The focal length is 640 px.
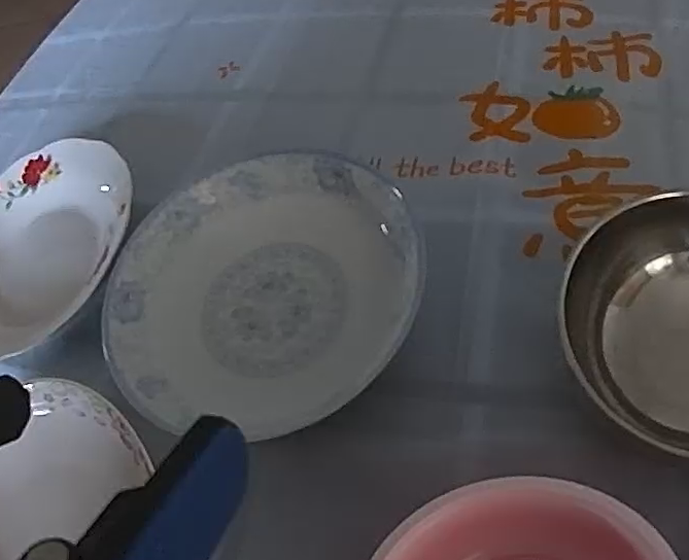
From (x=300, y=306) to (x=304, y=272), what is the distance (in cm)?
2.1

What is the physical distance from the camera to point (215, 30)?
0.534m

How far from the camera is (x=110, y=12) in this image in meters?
0.618

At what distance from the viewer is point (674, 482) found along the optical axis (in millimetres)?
241

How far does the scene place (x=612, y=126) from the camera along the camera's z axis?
0.366 meters

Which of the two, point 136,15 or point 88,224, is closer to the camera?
point 88,224

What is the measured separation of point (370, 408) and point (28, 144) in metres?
0.405

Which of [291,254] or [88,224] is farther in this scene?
[88,224]

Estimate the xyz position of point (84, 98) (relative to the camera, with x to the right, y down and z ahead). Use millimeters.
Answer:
(-243, -155, 522)

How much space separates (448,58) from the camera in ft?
1.440

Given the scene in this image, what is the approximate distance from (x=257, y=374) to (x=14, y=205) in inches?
10.29

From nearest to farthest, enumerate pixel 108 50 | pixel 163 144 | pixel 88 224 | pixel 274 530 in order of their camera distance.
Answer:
pixel 274 530, pixel 88 224, pixel 163 144, pixel 108 50

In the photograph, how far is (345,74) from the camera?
0.451m

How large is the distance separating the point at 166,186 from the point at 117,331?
5.18 inches

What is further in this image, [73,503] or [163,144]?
[163,144]

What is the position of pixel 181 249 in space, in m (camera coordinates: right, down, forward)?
(-0.098, -0.017, 0.370)

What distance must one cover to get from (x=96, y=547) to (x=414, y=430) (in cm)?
21.9

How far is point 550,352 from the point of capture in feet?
0.960

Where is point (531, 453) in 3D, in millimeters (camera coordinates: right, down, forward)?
(81, 79, 268)

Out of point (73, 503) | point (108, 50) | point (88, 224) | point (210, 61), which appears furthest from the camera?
point (108, 50)

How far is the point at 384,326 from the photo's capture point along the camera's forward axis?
1.022ft

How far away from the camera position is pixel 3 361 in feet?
1.219

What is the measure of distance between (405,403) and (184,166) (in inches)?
9.41
